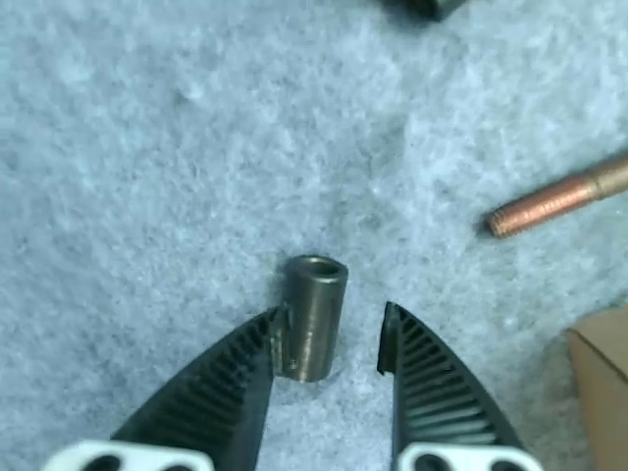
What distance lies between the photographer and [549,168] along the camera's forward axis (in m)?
0.130

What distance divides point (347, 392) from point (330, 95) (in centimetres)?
9.7

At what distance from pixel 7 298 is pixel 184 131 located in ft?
0.252

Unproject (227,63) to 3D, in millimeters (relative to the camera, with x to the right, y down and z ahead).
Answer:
(-26, -45, 116)

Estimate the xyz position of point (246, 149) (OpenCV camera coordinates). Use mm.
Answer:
(-22, -24, 123)

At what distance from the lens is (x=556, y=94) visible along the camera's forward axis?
0.123 metres

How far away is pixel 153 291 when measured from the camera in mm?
136

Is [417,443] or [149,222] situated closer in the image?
[417,443]

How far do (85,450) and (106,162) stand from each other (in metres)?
0.080

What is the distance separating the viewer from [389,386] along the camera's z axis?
0.151 metres

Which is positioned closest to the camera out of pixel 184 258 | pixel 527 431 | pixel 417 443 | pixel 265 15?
pixel 417 443

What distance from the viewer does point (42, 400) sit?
14.7cm

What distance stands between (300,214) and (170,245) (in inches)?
1.57

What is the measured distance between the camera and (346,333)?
144 mm

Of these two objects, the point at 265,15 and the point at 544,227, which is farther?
the point at 544,227

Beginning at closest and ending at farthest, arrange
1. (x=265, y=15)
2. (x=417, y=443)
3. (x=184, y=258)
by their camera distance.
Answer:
(x=417, y=443)
(x=265, y=15)
(x=184, y=258)

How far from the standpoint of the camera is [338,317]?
0.123m

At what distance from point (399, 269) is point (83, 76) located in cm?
10.4

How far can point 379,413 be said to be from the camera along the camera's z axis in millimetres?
154

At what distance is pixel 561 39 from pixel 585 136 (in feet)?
0.092

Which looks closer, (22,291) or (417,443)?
(417,443)

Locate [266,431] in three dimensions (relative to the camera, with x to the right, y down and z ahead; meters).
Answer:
(-0.020, 0.068, 0.154)

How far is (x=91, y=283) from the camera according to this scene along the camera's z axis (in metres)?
0.135
